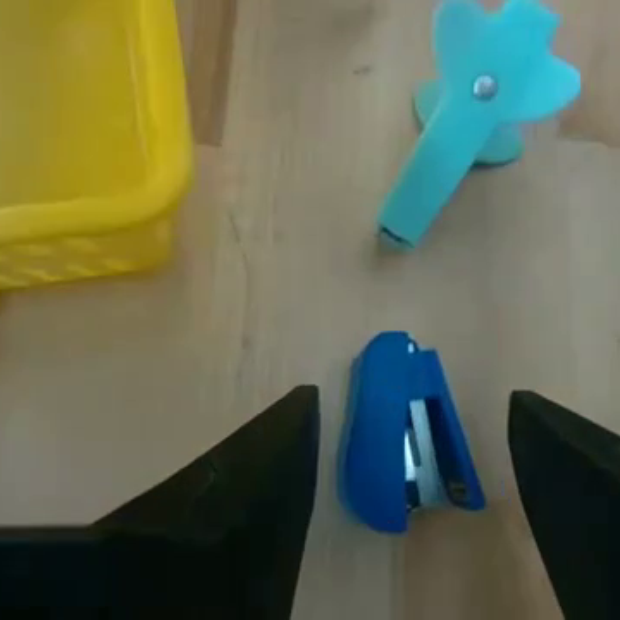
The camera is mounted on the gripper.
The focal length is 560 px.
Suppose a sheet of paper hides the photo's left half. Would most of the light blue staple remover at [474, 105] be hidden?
No

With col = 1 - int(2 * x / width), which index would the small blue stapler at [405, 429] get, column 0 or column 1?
Column 0

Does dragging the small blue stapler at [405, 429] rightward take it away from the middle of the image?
Yes

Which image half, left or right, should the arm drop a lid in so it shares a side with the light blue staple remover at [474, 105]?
Right

